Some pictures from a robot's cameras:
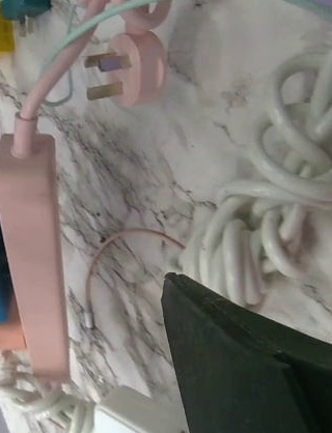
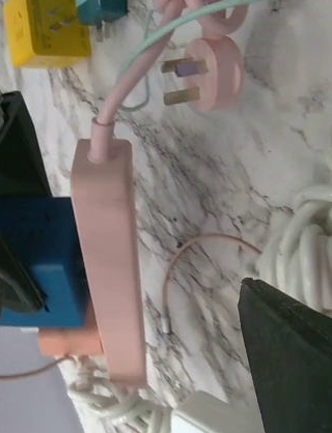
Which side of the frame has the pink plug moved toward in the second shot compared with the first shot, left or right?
right
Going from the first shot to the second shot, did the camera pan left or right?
left
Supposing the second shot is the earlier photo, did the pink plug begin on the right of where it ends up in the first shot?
yes
